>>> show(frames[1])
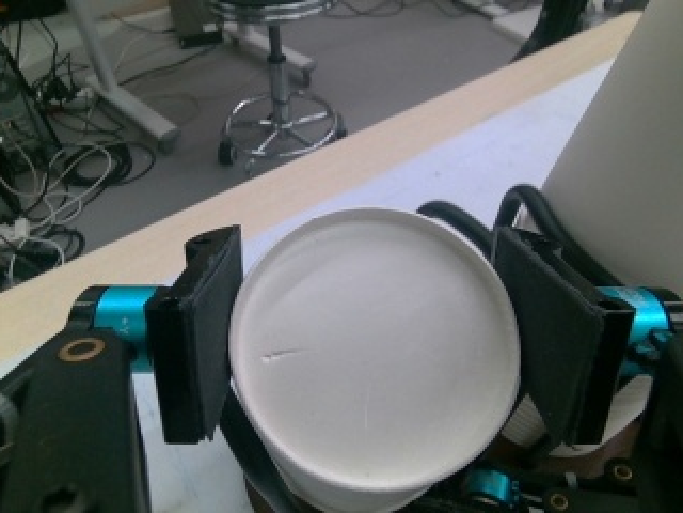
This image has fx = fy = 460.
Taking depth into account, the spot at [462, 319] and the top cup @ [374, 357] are 2 centimetres apart.
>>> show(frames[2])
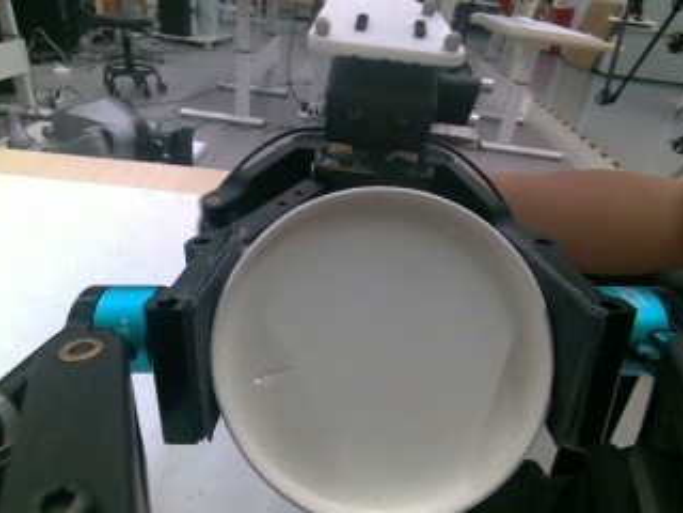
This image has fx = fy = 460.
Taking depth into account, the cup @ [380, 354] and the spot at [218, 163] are 217 centimetres apart.
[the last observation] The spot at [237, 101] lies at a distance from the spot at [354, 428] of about 273 centimetres.
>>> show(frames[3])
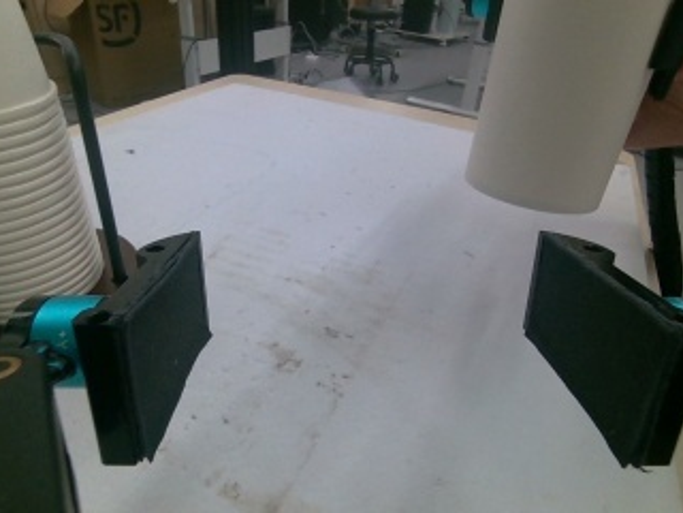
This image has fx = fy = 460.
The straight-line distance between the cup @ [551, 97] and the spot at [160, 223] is 26 centimetres.
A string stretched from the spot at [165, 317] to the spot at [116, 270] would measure 19 centimetres.
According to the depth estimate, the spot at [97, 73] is 234 centimetres from the camera.
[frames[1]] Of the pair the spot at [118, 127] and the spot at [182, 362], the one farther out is the spot at [118, 127].
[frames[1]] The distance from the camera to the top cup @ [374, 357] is 9 centimetres.
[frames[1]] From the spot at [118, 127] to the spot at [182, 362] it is 166 centimetres.
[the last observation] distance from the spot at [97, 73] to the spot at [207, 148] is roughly 236 centimetres
